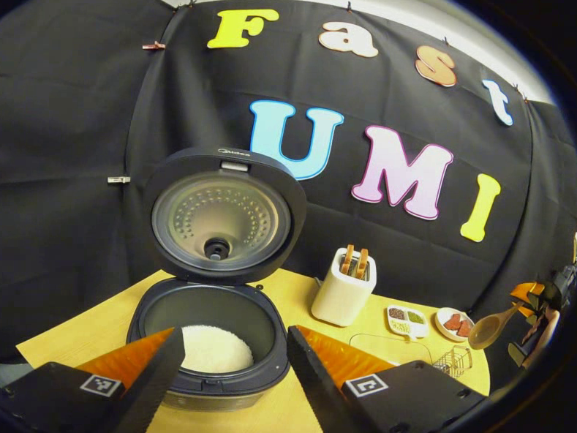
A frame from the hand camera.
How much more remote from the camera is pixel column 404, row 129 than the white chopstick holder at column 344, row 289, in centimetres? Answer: 18.7
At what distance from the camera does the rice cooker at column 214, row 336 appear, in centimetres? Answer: 35.8
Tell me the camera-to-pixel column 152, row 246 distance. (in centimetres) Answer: 31.3
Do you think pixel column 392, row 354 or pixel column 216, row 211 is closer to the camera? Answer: pixel column 216, row 211
